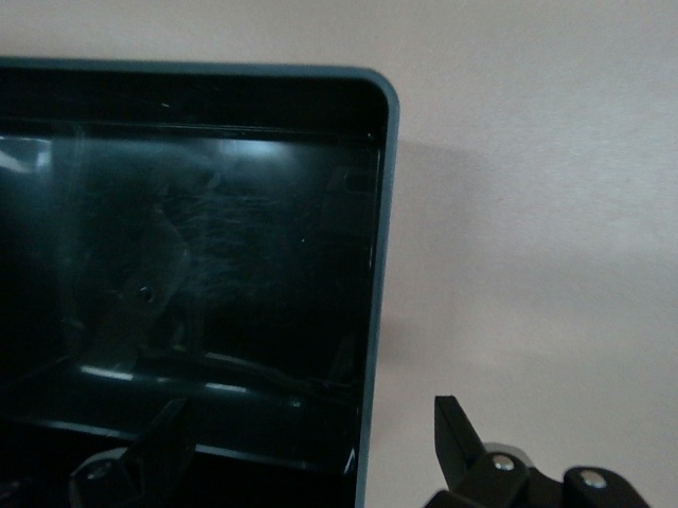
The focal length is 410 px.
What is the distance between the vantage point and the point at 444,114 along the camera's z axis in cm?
23.1

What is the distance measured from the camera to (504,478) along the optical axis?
98 millimetres

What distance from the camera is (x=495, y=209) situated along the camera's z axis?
0.235 meters

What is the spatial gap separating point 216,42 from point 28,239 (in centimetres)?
19.1

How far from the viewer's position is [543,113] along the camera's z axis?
223 millimetres

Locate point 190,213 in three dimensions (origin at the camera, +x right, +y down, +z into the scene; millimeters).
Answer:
(-97, -27, 262)

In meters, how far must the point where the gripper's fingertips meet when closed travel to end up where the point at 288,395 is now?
0.116

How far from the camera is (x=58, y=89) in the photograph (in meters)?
0.187

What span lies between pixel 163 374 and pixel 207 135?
16.5 cm

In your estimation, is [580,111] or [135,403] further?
[135,403]

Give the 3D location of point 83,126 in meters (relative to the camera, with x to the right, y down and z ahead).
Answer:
(-0.167, -0.084, 0.263)

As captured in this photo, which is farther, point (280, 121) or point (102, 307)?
point (102, 307)

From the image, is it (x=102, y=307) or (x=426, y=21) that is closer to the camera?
(x=426, y=21)

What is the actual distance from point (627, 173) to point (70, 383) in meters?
0.386

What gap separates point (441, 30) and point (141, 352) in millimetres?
281

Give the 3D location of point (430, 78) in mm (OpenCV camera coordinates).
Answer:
(50, -99, 229)

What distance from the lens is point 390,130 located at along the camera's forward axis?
0.448 feet

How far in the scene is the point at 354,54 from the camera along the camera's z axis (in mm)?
233

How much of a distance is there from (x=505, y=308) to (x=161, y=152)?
9.19 inches

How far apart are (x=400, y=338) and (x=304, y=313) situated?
63 mm

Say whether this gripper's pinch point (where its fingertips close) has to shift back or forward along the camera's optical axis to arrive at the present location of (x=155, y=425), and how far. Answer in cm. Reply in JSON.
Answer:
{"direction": "back", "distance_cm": 3.7}

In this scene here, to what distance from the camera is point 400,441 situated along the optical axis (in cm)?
26.6

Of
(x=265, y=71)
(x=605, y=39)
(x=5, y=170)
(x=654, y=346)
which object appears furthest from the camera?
(x=5, y=170)

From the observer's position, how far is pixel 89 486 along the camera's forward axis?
98mm

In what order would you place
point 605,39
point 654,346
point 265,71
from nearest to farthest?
point 265,71 < point 605,39 < point 654,346

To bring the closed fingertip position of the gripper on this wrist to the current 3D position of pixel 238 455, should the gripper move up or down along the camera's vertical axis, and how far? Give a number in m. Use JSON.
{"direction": "down", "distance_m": 0.076}

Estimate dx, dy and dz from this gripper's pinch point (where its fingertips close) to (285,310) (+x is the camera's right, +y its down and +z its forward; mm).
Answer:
(-25, -24, 100)
